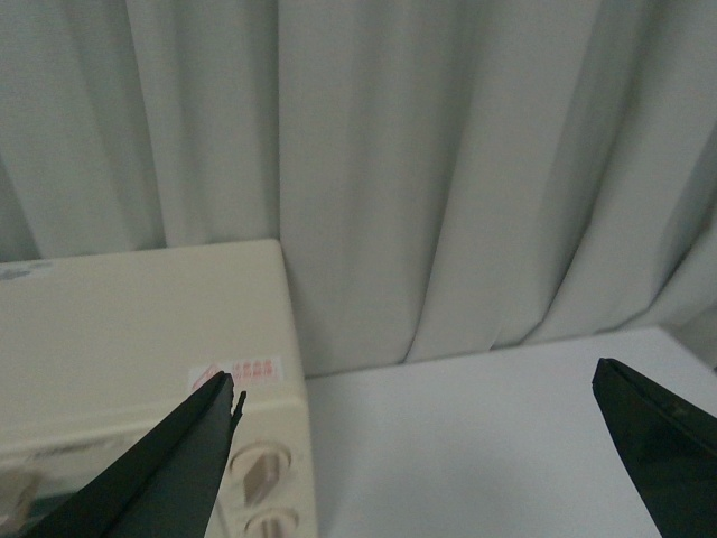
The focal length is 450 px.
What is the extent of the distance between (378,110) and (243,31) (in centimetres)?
11.3

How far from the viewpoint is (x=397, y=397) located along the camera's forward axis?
0.53 meters

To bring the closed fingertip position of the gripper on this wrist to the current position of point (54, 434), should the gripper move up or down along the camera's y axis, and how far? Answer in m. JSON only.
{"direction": "down", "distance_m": 0.061}

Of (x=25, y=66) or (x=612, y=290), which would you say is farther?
(x=612, y=290)

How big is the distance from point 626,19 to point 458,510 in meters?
0.44

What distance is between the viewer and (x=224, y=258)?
1.266 ft

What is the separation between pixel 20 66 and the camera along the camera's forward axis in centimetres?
28.6

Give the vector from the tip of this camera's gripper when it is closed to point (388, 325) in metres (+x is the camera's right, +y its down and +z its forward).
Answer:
(0.025, 0.036, 0.410)

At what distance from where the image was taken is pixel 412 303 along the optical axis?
496 mm

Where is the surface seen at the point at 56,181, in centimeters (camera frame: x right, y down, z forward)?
(-23.0, -7.1, 33.6)

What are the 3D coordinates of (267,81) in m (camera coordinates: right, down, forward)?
(-0.071, -0.148, 0.341)

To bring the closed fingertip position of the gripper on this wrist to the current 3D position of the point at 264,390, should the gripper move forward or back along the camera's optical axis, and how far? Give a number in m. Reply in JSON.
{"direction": "forward", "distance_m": 0.161}

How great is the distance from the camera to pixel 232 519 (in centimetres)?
30.7

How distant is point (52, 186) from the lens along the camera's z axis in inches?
13.30

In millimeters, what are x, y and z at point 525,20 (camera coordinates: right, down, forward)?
(120, -183, 318)

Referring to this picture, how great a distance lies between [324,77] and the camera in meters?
0.33

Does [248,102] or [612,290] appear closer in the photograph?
[248,102]

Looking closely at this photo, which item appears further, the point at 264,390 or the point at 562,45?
the point at 562,45

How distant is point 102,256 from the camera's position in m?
0.38

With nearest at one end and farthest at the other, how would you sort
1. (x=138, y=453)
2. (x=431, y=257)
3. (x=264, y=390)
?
(x=138, y=453), (x=264, y=390), (x=431, y=257)

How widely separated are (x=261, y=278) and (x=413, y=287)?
18.3 cm

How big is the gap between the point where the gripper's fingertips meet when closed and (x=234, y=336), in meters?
0.22

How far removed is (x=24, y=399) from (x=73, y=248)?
16.3cm

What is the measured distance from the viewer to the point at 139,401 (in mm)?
251

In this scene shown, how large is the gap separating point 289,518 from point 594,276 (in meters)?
0.41

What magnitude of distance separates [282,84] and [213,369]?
20.7 centimetres

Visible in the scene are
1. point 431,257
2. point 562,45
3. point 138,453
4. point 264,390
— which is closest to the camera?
point 138,453
